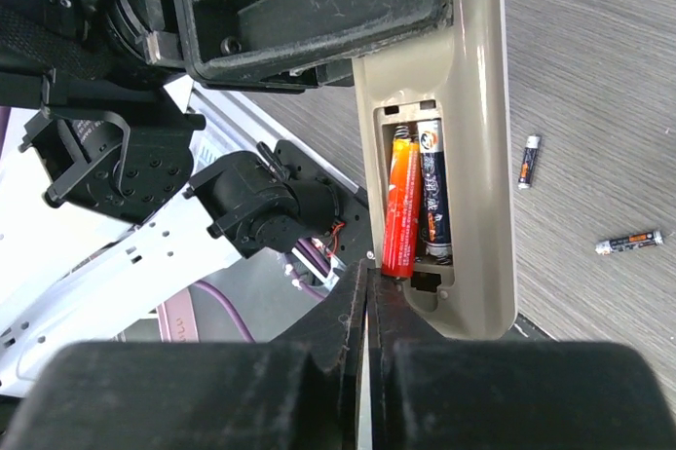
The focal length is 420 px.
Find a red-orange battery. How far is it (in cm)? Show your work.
Location: (404, 170)
Edges: (397, 277), (409, 132)
Span in pixels = sqrt((409 - 397)^2 + (277 - 132)^2) = 145 px
Physical span: about 4.5 cm
Depth = focal length * physical span / span in pixels = 420 * 4.5 / 145 = 13.0 cm
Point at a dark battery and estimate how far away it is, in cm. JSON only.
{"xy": [649, 239], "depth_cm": 28.7}
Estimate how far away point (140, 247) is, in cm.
33.4
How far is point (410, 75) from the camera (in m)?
0.122
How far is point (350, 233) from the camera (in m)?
0.456
